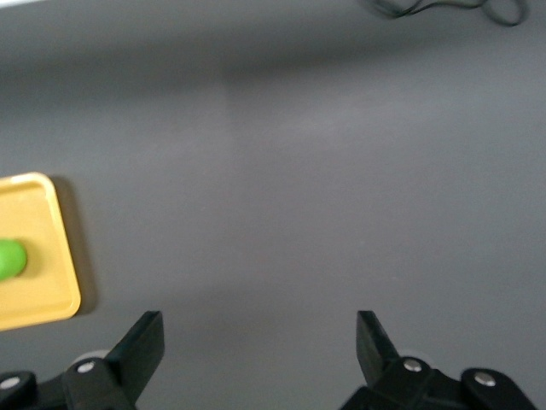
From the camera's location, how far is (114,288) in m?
0.618

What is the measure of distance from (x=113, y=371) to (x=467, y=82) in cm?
65.1

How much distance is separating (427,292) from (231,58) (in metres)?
0.546

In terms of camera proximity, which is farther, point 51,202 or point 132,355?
point 51,202

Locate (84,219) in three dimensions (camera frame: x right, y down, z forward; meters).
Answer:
(-0.352, 0.025, 0.607)

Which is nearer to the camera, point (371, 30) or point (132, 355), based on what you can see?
point (132, 355)

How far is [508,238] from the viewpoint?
586mm

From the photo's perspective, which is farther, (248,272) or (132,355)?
(248,272)

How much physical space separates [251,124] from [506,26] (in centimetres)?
46.1

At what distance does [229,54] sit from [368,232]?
0.398 meters

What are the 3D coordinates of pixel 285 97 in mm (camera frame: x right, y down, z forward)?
(18, -189, 574)

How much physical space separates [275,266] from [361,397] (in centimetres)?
52.4

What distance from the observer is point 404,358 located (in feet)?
0.358

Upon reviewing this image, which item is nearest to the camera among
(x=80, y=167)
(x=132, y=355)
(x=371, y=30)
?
(x=132, y=355)

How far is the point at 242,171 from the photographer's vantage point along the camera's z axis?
588mm

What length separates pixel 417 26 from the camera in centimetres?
55.7

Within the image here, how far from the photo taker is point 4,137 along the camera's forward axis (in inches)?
23.48

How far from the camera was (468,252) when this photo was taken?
23.25 inches

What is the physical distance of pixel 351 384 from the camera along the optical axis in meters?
0.622

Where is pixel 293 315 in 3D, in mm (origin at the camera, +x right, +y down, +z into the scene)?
(33, 203, 612)

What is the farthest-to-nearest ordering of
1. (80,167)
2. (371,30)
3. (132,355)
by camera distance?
(80,167)
(371,30)
(132,355)

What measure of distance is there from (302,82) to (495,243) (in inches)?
17.65

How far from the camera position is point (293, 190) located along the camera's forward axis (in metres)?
0.588
